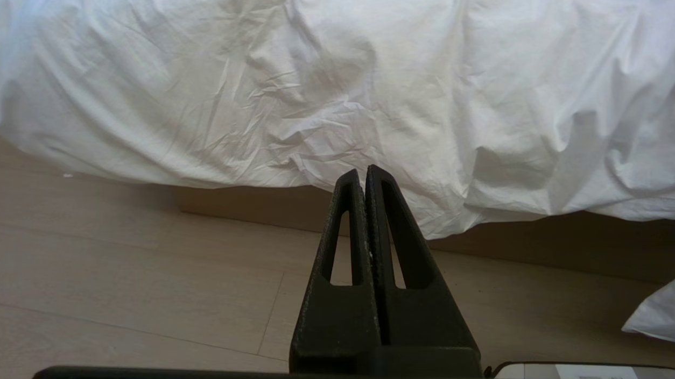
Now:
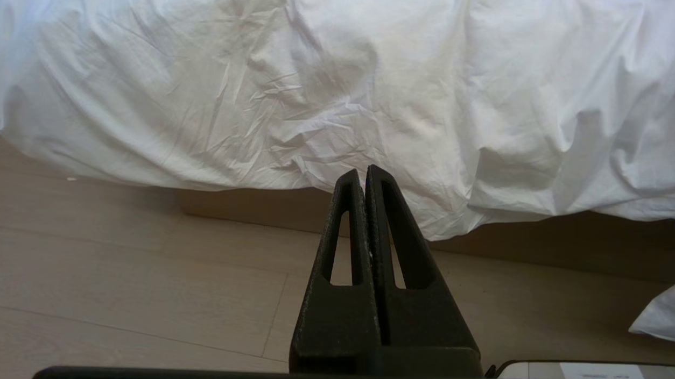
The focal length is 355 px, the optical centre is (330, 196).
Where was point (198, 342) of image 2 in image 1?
[194, 340]
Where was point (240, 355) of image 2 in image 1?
[236, 353]
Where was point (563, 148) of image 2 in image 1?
[559, 148]
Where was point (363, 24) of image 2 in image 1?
[362, 24]
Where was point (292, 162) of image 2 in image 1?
[290, 160]
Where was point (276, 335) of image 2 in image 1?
[272, 333]
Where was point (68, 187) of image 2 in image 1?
[64, 184]
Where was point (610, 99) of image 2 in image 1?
[605, 100]
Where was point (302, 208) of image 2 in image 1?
[300, 206]
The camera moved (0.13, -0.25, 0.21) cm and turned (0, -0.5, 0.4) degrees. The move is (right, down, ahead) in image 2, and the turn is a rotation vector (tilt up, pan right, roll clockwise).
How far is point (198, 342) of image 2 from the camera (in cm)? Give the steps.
In image 1: (194, 340)
Lens distortion: small
With the camera's turn undone = (194, 340) rotated by (0, 0.5, -0.4) degrees = (199, 340)
Parallax in y = 340 - 342 = -2 px, too small to triangulate
Depth by eye ≈ 73.7 cm
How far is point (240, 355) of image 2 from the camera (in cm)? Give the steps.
In image 1: (236, 353)
Lens distortion: small
With the camera's turn undone = (236, 353) rotated by (0, 0.5, -0.4) degrees = (240, 353)
Parallax in y = 353 - 355 = -2 px, too small to triangulate
Depth by eye ≈ 71.7 cm
